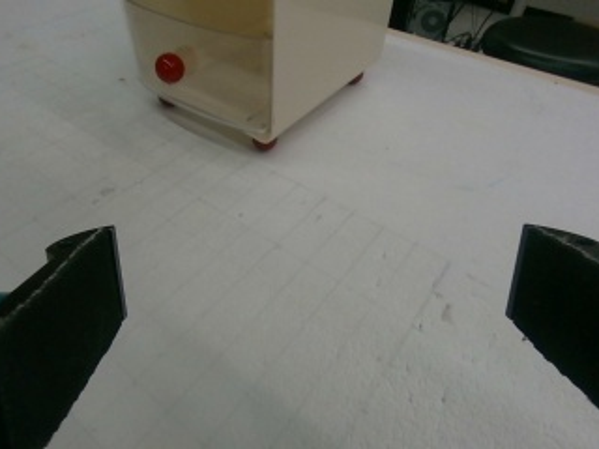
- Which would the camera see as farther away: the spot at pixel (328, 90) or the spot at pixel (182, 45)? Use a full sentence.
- From the camera's viewpoint, the farther of the spot at pixel (328, 90) and the spot at pixel (182, 45) is the spot at pixel (328, 90).
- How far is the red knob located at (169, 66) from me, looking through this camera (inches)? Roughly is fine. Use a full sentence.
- Judging by eye, the red knob located at (169, 66) is 9 inches from the camera.
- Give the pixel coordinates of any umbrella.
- This photo doesn't show any umbrella.
